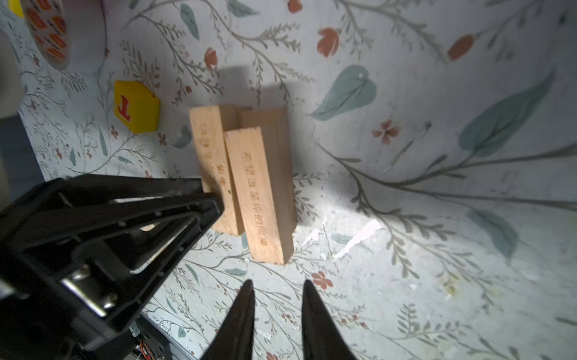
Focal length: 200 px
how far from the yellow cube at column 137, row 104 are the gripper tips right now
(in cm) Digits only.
16.0
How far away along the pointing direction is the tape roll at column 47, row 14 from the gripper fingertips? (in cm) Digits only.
18.3
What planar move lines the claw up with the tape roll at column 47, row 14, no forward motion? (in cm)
left by 22.2; up by 13.1
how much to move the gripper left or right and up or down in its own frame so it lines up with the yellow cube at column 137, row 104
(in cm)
left by 10.6; up by 6.3
